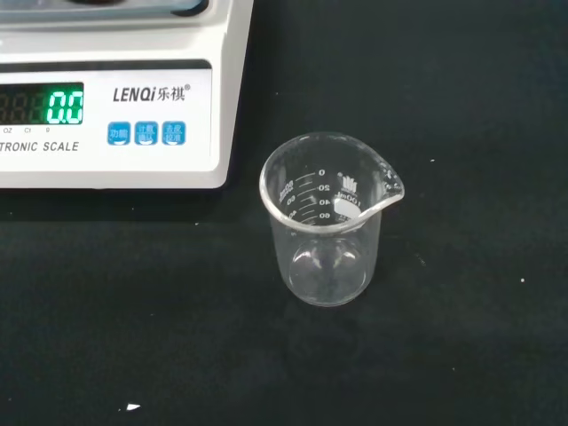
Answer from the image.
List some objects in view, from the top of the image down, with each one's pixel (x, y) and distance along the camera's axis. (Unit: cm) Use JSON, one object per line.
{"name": "white electronic scale", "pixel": [97, 94], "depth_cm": 31.9}
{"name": "clear glass beaker", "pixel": [325, 195], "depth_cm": 27.3}

